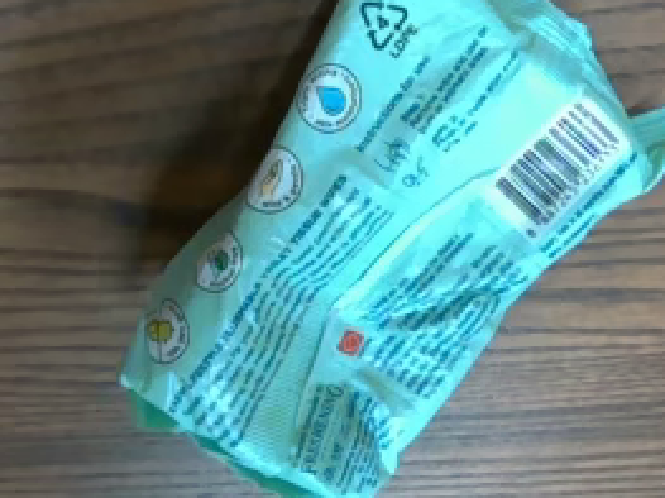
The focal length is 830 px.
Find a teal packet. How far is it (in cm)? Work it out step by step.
Position in the image: (458, 147)
Opposite edges: (255, 478), (550, 3)
Apparent size = sqrt((550 - 255)^2 + (478 - 3)^2) = 559 px
Real size ≈ 11.8 cm
Depth = focal length * real size / apparent size = 830 * 11.8 / 559 = 17.5 cm
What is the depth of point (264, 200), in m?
0.156
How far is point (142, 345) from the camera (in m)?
0.168
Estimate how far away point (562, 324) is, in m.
0.207
